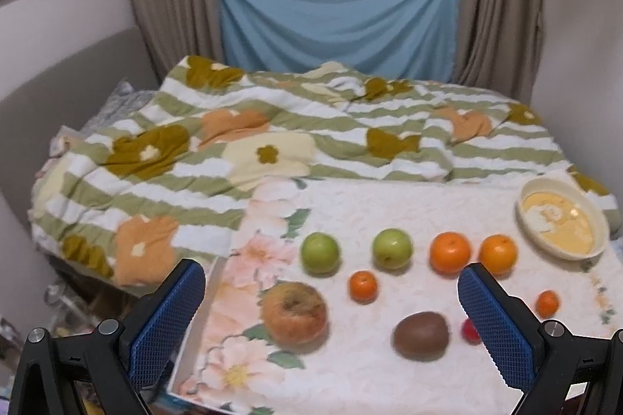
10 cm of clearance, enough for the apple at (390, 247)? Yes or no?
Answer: yes
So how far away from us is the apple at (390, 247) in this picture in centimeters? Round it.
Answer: It's 37 cm away.
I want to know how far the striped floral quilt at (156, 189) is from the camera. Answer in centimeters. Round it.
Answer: Roughly 80 cm from the viewpoint.
